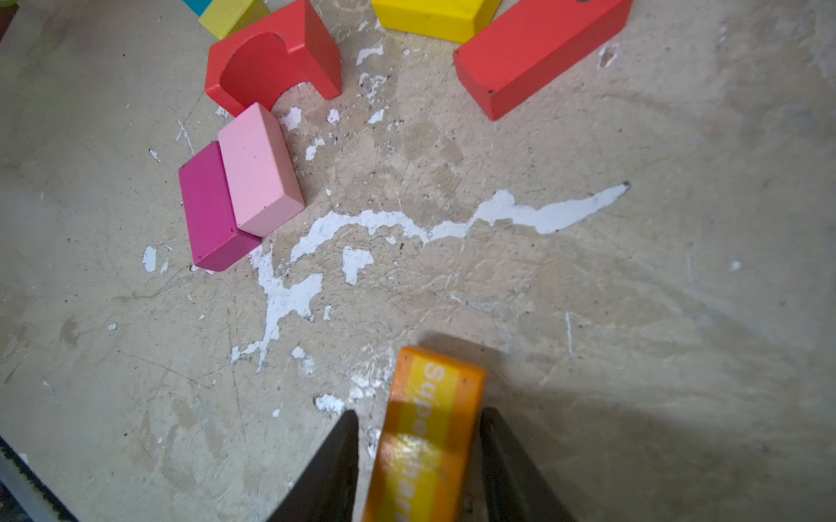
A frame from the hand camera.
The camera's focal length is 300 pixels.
The plain yellow cube located at (227,20) is on the left or the right of the end effector?
a: left b: right
Answer:
a
is the magenta brick located at (222,243) left of the jaws
a: No b: Yes
Answer:
b
How far must the end effector move forward until its tips are level with the plain yellow cube located at (227,20)?
a: 0.130m b: 0.066m
Answer:
a
Camera-to-orange block located at (439,385) range?
a: 0.051m b: 0.087m
Answer:
b
Advance the TCP 0.09m along its approach direction: would it remain short of the magenta brick located at (222,243)?
a: Yes b: No
Answer:
b
Is the pointing axis of your fingers within 0.04m of the orange block located at (439,385)?
a: No b: Yes
Answer:
b
Per the end effector's camera, does it need to go up or down to point at the magenta brick located at (222,243)?
a: down b: up
Answer:
b
